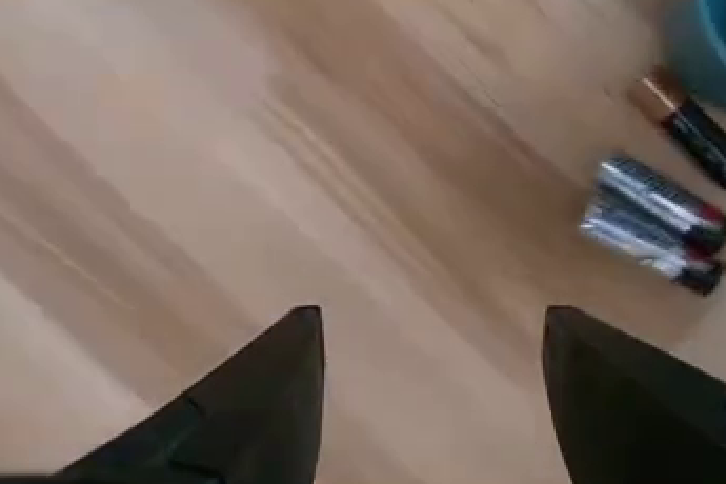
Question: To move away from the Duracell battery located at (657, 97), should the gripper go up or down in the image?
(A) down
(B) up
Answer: A

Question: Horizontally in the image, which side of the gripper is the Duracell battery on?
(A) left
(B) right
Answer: B

